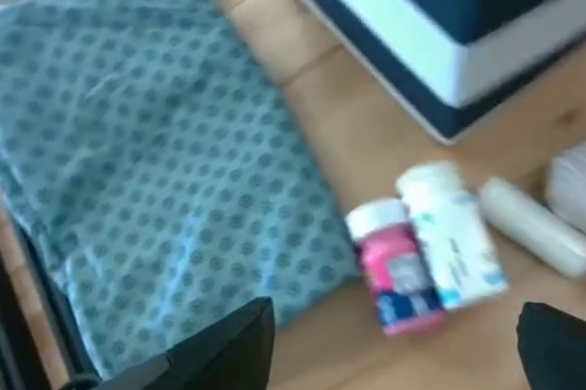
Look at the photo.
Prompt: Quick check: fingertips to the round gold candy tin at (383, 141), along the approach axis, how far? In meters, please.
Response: No round gold candy tin in view

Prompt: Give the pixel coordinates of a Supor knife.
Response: Not in the image

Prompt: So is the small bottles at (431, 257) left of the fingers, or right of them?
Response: right

